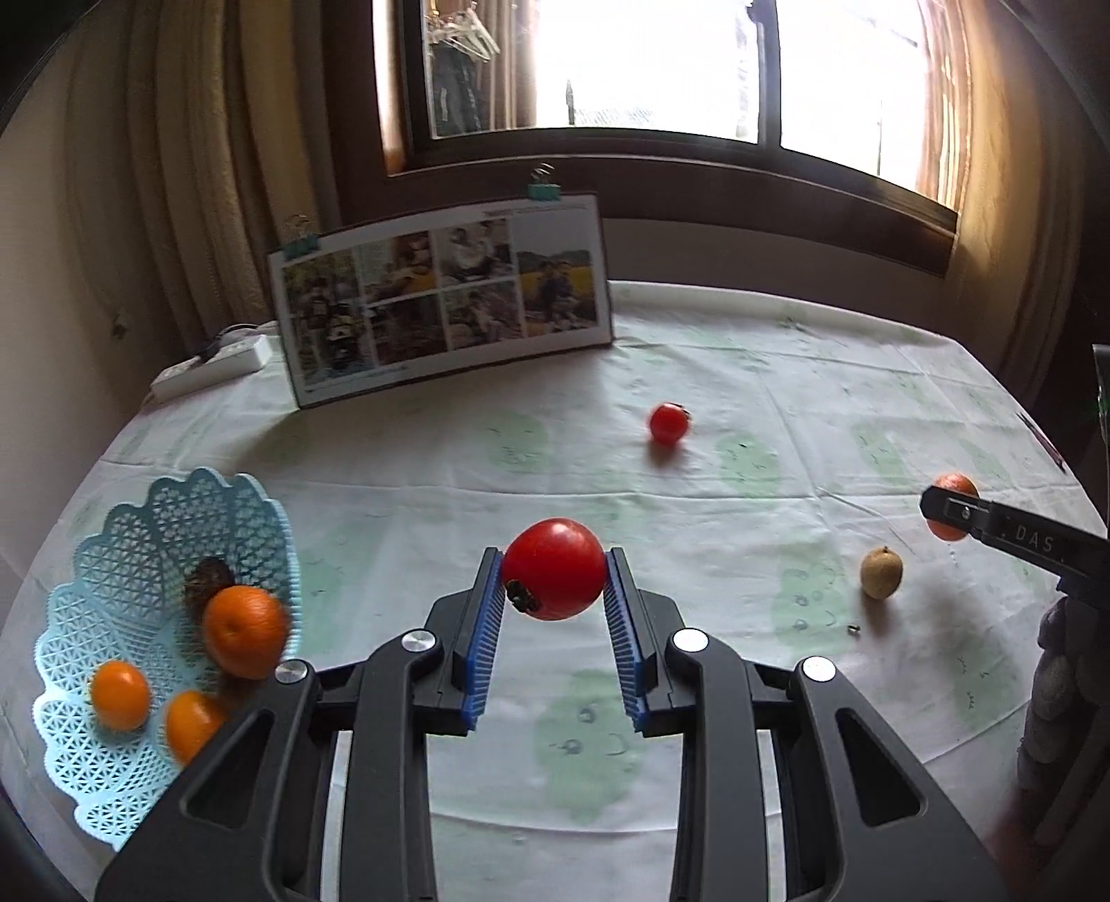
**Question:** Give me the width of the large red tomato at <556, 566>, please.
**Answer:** Maybe 2.9 cm.

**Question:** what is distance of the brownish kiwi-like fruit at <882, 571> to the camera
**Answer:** Maybe 16.3 cm.

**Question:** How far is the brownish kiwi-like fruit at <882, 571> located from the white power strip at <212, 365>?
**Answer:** Best guess: 63.1 cm.

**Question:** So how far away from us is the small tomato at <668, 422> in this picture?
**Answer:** Depth: 26.5 cm.

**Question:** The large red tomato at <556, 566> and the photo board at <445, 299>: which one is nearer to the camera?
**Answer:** The large red tomato is nearer.

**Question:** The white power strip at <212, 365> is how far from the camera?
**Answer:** Estimated at 37.9 cm.

